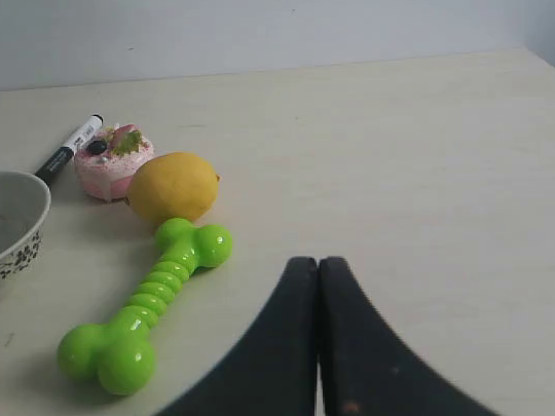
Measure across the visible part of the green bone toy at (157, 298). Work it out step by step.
Actual span ≈ 12.7 cm
Edge pixels: (89, 378), (221, 226)
Span in pixels = √((221 − 89)² + (378 − 226)²) = 201 px
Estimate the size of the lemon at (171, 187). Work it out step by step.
Actual span ≈ 6.7 cm
Edge pixels: (128, 192), (216, 182)
Span in pixels = √((216 − 128)² + (192 − 182)²) = 89 px
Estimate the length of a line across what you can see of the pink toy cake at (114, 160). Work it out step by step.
Actual span ≈ 6.9 cm
Edge pixels: (85, 190), (141, 134)
Span in pixels = √((141 − 85)² + (190 − 134)²) = 79 px
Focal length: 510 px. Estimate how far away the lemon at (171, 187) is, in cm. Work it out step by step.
Depth = focal length × actual span ÷ span in pixels = 510 × 6.7 ÷ 89 = 38.4 cm
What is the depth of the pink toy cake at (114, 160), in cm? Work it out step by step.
Depth = focal length × actual span ÷ span in pixels = 510 × 6.9 ÷ 79 = 44.5 cm
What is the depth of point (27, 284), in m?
0.365
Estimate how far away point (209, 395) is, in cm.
6.5
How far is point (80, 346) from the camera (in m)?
0.286
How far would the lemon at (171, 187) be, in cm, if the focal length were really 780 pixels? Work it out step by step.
Depth = focal length × actual span ÷ span in pixels = 780 × 6.7 ÷ 89 = 58.7 cm
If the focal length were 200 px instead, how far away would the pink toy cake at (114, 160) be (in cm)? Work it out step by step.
Depth = focal length × actual span ÷ span in pixels = 200 × 6.9 ÷ 79 = 17.5 cm
